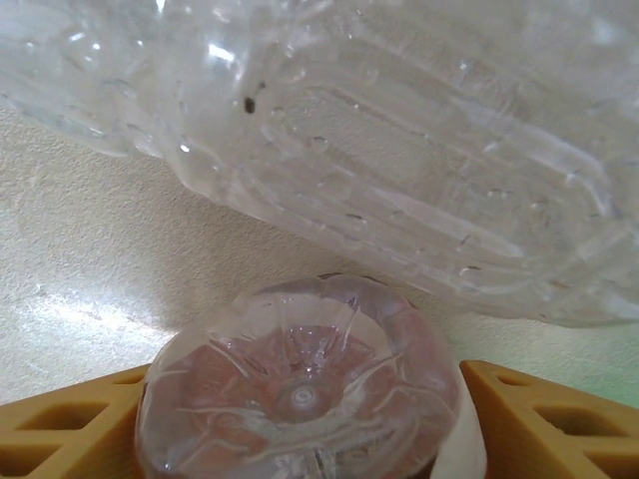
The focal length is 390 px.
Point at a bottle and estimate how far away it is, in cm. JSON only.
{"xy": [320, 378], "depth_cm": 6.9}
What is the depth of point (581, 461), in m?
0.054
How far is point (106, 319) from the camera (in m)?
0.106
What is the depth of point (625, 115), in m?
0.094
